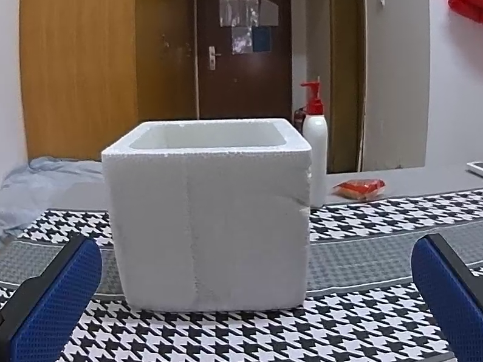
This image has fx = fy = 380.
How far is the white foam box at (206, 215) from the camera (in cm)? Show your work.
Real size ~ 17.3 cm
Endpoints: (110, 218), (309, 213)
Size in pixels = sqrt((309 - 110)**2 + (218 - 213)**2) = 199 px
Distance from the camera = focal length * real size / size in pixels = 380 * 17.3 / 199 = 33.0 cm
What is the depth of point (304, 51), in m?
4.07
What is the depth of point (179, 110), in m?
2.80
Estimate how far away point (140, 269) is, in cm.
31.2
